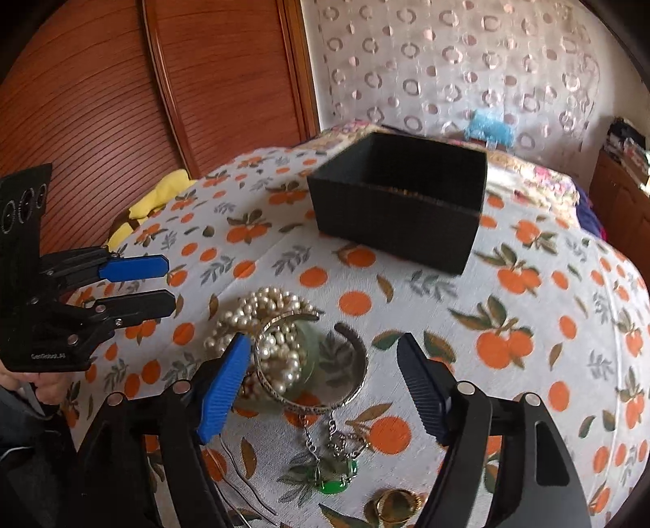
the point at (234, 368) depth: 9 cm
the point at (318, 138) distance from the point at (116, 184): 97 cm
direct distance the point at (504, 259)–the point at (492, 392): 11 cm
